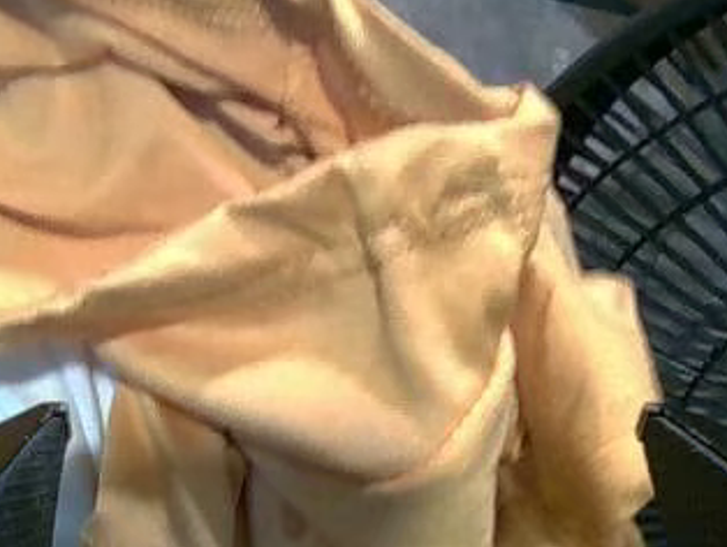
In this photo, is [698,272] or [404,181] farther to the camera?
[698,272]

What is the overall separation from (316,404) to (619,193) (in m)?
0.17

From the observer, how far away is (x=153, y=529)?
0.14 meters

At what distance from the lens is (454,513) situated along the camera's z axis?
0.13m

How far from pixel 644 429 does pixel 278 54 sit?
3.05 inches

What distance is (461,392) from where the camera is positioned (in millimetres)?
126

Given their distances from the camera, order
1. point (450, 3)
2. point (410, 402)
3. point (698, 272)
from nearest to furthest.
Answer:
1. point (410, 402)
2. point (698, 272)
3. point (450, 3)

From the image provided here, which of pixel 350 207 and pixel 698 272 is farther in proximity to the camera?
pixel 698 272

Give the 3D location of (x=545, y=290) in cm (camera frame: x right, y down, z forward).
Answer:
(2.6, 0.3, 14.1)

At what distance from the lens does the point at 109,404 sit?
5.64 inches

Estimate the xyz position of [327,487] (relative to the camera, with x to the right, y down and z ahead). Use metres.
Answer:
(-0.005, 0.031, 0.134)

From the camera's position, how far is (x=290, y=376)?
0.423 ft

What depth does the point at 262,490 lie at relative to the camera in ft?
0.47

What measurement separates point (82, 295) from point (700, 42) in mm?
180

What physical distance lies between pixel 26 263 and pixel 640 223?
0.614 ft

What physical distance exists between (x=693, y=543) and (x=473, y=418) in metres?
0.03

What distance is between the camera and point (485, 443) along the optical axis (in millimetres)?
129

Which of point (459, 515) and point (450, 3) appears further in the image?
point (450, 3)

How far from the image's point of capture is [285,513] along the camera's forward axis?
0.469ft

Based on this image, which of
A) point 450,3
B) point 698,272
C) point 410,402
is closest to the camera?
point 410,402

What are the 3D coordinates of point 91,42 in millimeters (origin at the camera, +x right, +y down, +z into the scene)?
(-43, -36, 146)

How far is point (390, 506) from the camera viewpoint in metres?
0.13
